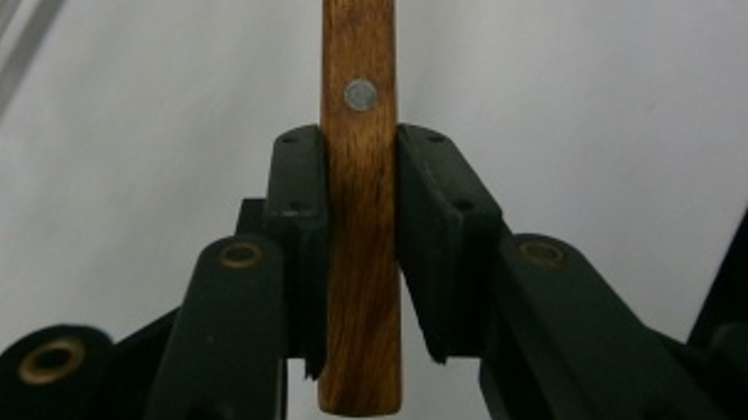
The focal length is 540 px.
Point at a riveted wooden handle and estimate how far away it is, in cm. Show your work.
Pixel: (360, 384)
Opposite edges: (328, 159), (394, 159)
Apparent size = 394 − 328 = 66 px
True size ≈ 1.1 cm
Depth = focal length × true size ÷ apparent size = 540 × 1.1 ÷ 66 = 9.0 cm
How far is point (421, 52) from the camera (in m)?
0.16
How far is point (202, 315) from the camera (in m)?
0.06
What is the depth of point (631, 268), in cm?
14.9
